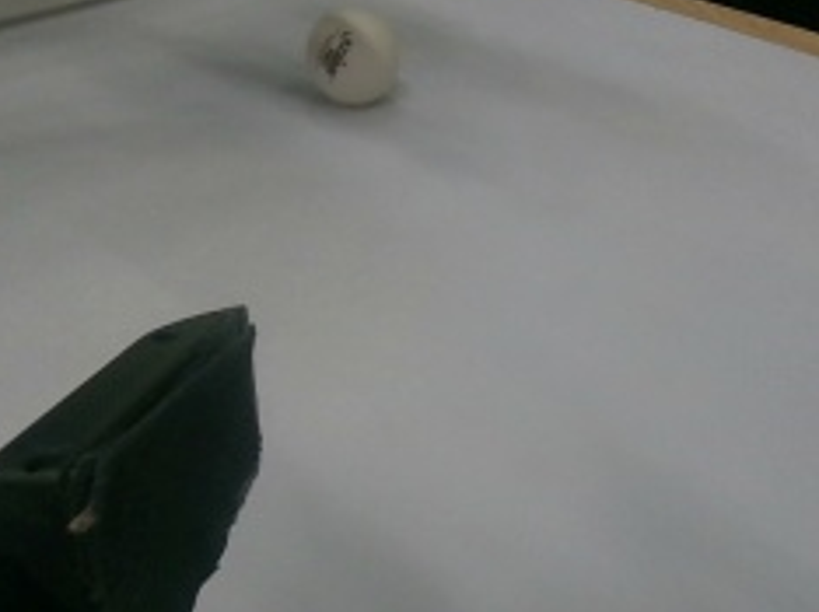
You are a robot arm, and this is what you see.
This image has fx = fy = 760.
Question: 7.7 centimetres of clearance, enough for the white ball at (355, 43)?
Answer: yes

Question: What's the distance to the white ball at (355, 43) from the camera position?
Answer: approx. 312 millimetres

